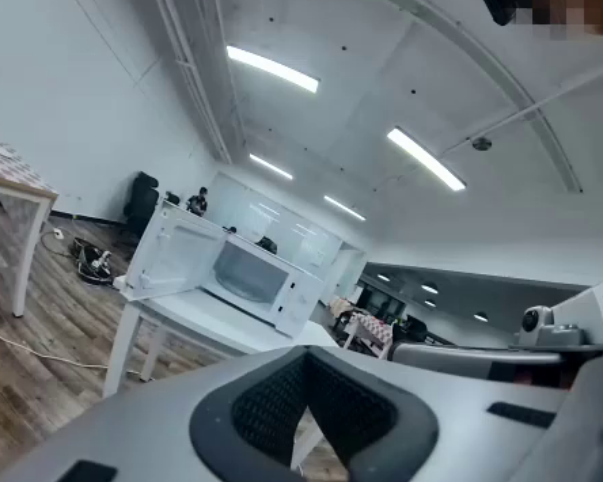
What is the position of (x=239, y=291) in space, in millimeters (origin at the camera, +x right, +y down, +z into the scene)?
(-264, 214, 841)

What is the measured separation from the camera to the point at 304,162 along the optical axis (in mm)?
5702

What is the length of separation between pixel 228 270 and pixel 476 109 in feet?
10.811

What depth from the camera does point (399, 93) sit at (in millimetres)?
2385

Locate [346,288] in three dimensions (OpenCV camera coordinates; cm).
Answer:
(128.7, 134.7, 563.0)

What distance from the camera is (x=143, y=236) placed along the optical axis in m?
0.387

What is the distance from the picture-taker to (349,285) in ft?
18.419

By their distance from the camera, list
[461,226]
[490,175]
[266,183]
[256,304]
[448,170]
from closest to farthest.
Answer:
[256,304] → [448,170] → [490,175] → [461,226] → [266,183]

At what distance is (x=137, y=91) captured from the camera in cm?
216.9

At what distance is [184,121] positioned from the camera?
3.585 metres

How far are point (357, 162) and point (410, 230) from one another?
2.151 meters

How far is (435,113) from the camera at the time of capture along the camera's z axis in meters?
2.347

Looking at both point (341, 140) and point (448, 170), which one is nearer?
point (448, 170)

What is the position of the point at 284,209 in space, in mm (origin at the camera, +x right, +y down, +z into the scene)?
(-483, -890, 5775)

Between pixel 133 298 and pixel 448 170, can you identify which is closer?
pixel 133 298

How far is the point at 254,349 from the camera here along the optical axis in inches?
20.71

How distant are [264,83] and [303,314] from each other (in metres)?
4.435

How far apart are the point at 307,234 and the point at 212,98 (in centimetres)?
405.9

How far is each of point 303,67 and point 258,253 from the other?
3.449 metres

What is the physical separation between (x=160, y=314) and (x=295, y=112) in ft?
15.071

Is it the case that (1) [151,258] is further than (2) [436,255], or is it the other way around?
(2) [436,255]

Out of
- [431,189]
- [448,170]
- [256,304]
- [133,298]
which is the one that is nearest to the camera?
[133,298]

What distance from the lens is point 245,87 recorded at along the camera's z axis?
12.523 ft
